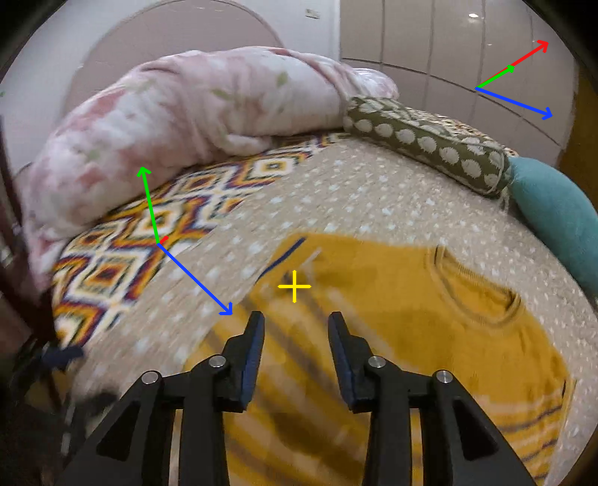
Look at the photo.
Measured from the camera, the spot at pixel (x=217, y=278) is 9.4 inches away.
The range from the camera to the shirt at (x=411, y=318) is 7.3 inches.
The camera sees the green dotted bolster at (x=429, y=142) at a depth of 14.6 inches.
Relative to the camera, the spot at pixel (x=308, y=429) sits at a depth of 5.1 inches.
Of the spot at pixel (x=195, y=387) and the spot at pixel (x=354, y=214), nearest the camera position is the spot at pixel (x=195, y=387).
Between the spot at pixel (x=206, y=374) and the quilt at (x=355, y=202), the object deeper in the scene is the quilt at (x=355, y=202).
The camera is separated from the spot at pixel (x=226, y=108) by 13.5 inches.
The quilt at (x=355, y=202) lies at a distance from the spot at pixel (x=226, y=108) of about 11.3 inches.
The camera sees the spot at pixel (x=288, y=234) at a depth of 11.0 inches.
